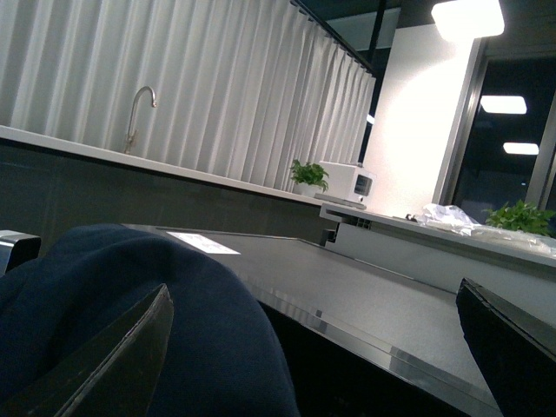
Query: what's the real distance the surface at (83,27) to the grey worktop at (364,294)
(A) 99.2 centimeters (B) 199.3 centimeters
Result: (B)
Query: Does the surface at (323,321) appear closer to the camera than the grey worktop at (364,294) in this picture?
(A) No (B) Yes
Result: (B)
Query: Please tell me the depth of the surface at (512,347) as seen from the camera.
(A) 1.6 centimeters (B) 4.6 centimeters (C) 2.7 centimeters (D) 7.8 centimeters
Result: (D)
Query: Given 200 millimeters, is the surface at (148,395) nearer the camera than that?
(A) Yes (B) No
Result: (A)
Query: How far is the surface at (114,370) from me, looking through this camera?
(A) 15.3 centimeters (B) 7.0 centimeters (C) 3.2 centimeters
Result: (B)
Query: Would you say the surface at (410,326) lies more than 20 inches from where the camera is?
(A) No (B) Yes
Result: (A)
